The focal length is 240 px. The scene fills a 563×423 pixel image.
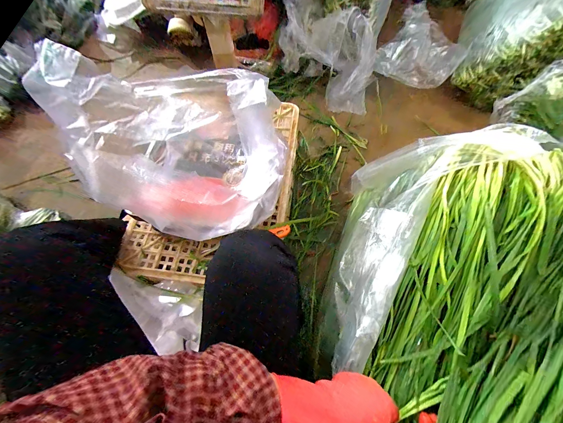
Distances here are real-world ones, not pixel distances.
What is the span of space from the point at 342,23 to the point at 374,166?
0.567m

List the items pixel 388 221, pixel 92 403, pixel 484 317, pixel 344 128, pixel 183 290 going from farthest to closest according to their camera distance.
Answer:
pixel 344 128 > pixel 183 290 > pixel 388 221 > pixel 484 317 > pixel 92 403

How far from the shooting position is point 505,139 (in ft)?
1.365

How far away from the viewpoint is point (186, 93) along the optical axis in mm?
513

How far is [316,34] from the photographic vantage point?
881 millimetres

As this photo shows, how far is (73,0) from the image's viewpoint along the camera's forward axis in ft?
3.584

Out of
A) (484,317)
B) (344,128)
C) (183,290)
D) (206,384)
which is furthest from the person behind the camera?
(344,128)

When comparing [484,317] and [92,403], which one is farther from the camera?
[484,317]

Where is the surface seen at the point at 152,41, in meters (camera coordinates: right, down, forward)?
(-0.587, -0.775, 1.100)

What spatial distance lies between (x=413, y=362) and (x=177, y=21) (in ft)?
4.369

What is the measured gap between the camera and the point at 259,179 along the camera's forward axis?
1.486 feet

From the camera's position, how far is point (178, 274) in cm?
55.6

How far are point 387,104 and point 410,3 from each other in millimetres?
603

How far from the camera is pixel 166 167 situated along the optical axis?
1.744 feet

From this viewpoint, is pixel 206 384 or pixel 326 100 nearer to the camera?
pixel 206 384

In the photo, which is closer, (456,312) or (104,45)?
(456,312)

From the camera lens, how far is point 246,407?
23.8 cm

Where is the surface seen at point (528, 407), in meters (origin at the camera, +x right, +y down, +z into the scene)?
(0.275, 0.219, 0.270)

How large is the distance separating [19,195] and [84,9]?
102.0 cm

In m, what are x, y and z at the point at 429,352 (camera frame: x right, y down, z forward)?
(0.222, 0.210, 0.361)

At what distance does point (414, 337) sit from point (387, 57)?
1124mm

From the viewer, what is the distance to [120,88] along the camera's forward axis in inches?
20.14

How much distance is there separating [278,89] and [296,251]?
67.0cm
